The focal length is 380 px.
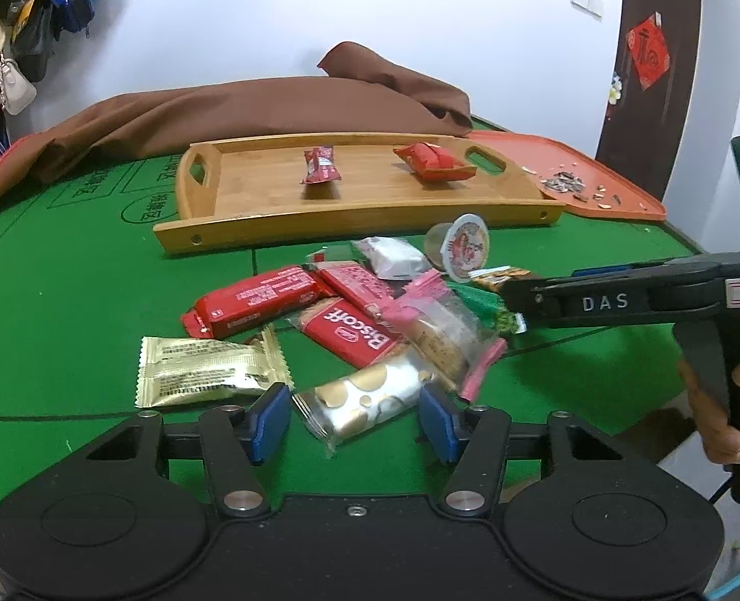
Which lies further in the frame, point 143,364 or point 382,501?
point 143,364

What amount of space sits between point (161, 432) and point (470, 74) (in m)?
1.295

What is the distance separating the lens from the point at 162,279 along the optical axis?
0.796 feet

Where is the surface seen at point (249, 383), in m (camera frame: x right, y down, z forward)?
(-0.056, 0.039, 0.167)

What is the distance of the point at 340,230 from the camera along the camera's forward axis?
297 millimetres

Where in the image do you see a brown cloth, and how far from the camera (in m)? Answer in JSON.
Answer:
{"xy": [257, 111], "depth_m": 0.505}

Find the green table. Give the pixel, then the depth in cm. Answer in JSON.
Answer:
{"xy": [55, 294], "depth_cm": 21.7}

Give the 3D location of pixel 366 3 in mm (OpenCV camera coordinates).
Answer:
(0, -851, 839)

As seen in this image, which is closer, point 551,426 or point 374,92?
point 551,426

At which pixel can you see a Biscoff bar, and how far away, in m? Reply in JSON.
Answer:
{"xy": [354, 334], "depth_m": 0.205}

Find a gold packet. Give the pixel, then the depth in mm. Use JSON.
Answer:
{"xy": [202, 370], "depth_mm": 167}

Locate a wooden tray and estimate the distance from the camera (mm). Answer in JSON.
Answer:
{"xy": [359, 223], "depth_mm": 298}

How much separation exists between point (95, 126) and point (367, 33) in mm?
827

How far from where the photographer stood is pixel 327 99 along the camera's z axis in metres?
0.573

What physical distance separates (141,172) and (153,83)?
658 millimetres

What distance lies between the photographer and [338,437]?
5.99 inches

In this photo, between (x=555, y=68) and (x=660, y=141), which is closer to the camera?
(x=555, y=68)

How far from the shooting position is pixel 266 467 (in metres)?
0.144

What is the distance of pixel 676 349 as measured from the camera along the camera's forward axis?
22.3cm

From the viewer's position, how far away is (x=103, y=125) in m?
0.404

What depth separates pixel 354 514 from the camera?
5.8cm

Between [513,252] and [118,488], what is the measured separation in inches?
12.58
